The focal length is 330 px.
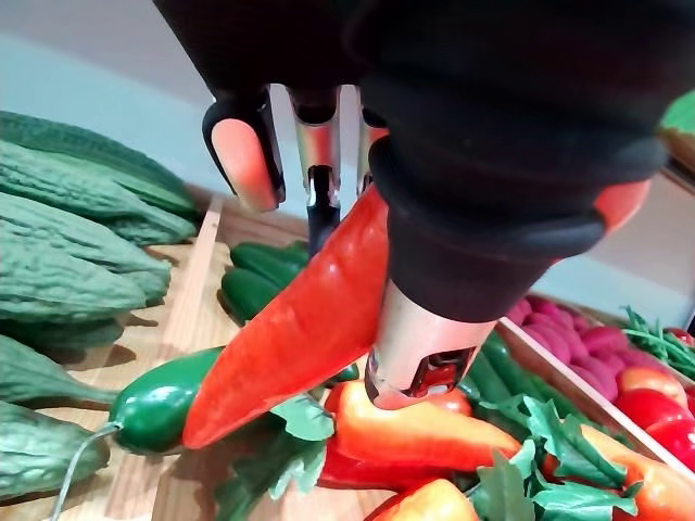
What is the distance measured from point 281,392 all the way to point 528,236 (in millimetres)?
101

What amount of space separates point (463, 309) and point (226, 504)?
0.168m

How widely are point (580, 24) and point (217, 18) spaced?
70 millimetres

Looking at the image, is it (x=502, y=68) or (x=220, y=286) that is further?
(x=220, y=286)

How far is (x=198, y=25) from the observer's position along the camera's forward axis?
0.242 ft

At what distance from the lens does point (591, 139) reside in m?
0.048

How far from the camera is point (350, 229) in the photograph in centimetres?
9.5

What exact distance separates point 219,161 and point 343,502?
0.192 metres

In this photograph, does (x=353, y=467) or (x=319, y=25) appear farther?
(x=353, y=467)

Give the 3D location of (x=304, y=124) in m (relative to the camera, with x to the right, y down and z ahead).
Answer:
(-0.021, -0.057, 0.129)

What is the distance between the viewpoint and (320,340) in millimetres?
109

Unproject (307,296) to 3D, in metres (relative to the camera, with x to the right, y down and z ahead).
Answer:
(-0.016, 0.009, 0.108)

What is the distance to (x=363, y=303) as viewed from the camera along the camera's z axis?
0.098 metres

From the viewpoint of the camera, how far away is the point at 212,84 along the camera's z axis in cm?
9.5

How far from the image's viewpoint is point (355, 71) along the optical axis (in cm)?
8.5

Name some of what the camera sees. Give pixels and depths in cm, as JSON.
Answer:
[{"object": "orange-red carrot", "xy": [291, 327], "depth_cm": 11.3}]

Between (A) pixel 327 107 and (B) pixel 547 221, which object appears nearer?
(B) pixel 547 221

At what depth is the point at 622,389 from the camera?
0.390 meters
